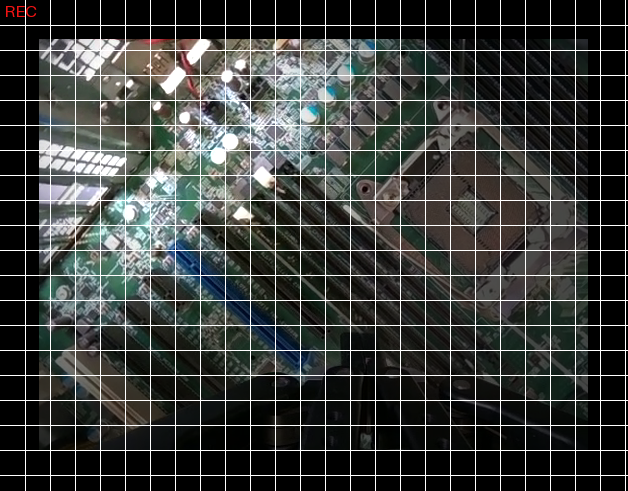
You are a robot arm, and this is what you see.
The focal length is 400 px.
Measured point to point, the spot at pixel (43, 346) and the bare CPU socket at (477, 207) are 24.6 cm apart.
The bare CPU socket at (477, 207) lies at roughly 19.8 cm from the camera.
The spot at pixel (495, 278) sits 19.8 cm from the camera.
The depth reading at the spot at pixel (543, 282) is 19.7 cm.
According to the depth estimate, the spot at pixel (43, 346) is 22.4 cm from the camera.
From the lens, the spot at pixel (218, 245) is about 20.1 cm away.
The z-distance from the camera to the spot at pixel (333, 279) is 20.7 cm.
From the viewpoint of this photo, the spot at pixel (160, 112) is 19.9 cm away.
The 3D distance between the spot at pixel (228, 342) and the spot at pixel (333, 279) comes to 6.7 cm.
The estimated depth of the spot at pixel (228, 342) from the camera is 21.7 cm.
